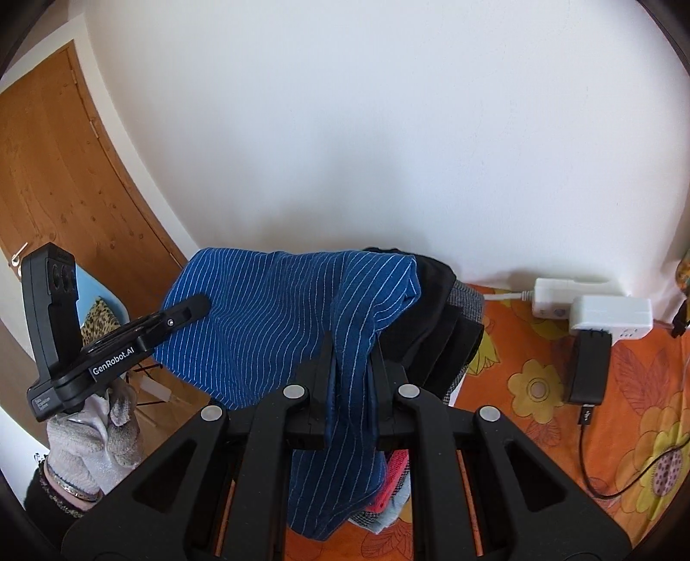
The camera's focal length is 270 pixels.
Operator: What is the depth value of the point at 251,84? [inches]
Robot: 12 in from the camera.
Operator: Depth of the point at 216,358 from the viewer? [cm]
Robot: Close to 17 cm.
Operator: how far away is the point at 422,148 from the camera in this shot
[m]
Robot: Roughly 0.24 m from the viewpoint.
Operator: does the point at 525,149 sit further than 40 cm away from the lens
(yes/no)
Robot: No.
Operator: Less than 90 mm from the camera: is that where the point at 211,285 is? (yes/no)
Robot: No.
